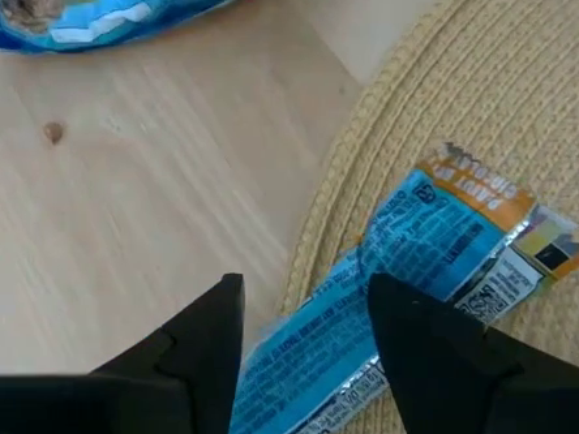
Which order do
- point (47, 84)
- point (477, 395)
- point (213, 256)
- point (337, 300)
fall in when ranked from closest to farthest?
point (477, 395)
point (337, 300)
point (213, 256)
point (47, 84)

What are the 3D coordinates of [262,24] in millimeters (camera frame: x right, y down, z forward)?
(-8, -60, 130)

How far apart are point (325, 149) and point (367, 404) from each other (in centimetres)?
7.0

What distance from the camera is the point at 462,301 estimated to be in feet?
0.31

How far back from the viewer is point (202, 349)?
0.06 metres

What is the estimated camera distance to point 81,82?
0.14 metres

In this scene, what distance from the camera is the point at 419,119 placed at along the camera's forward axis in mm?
116

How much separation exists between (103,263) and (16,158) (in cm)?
5.5

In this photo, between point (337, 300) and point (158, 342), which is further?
point (337, 300)

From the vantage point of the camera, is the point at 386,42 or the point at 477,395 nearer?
the point at 477,395

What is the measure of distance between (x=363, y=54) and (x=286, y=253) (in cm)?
6.2

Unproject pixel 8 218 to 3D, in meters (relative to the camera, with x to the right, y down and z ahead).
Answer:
(-0.103, 0.000, 0.147)

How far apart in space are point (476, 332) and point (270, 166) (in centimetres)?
7.4

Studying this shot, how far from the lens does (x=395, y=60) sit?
0.391 feet

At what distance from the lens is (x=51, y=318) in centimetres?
13.9

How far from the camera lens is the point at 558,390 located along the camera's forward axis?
0.05 metres

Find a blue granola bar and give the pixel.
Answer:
(421, 275)

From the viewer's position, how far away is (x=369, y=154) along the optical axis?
119 millimetres
